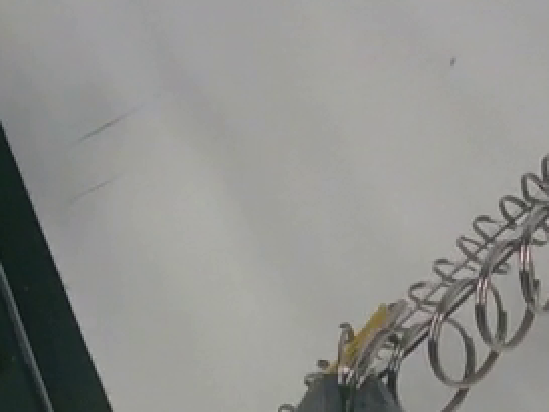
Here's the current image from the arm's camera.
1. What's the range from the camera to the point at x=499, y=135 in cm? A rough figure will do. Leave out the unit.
45
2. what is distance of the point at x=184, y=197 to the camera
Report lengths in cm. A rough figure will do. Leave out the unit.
49
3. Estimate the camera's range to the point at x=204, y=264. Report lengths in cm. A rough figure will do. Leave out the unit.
46
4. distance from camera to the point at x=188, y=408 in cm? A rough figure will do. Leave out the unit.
42
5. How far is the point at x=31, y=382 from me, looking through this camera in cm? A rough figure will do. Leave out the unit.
44
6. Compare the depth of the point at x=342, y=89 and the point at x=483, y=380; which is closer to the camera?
point at x=483, y=380
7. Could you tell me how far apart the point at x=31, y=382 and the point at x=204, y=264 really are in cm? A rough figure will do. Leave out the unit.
12
